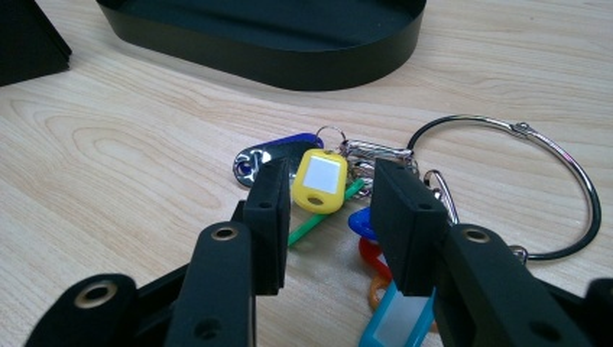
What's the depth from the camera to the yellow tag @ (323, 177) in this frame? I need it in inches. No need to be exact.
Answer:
5 in
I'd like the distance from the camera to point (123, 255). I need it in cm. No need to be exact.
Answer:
15 cm
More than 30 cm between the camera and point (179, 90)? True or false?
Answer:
false
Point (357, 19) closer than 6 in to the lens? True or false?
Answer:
false
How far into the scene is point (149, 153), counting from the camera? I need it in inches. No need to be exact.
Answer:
7 in
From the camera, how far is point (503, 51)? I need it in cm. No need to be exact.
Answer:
22 cm
